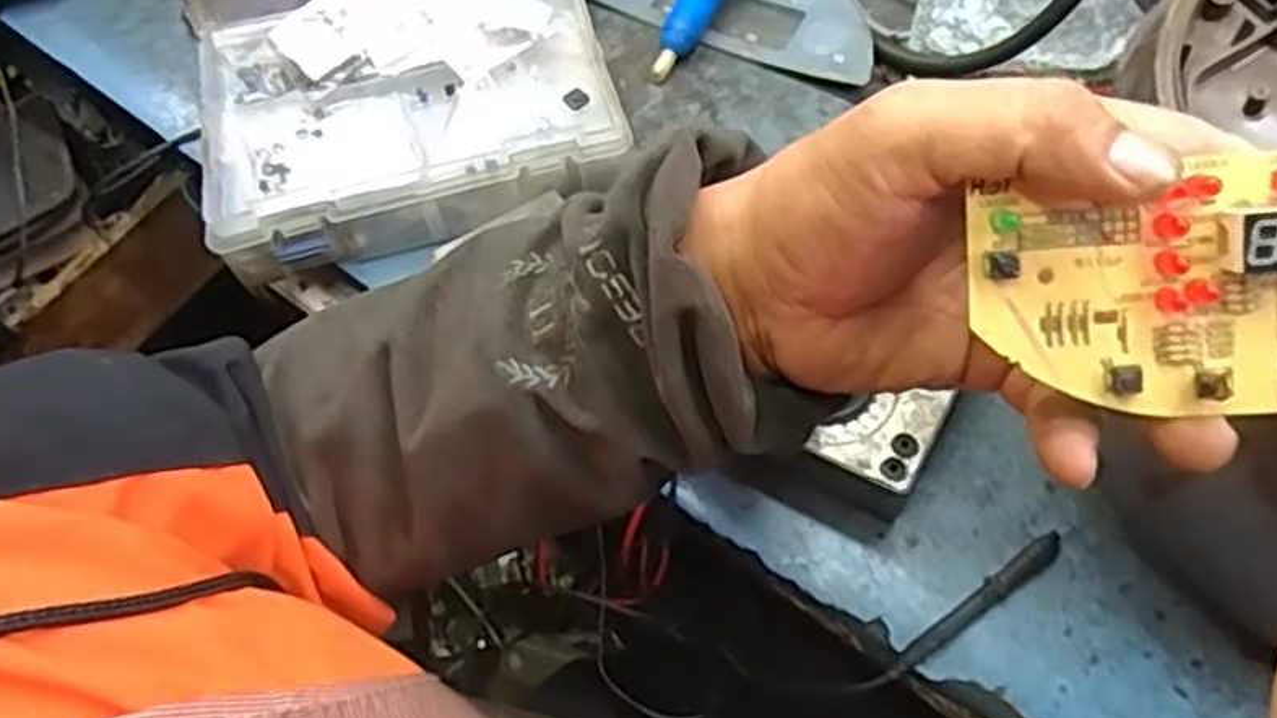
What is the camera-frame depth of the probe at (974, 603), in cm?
42.2
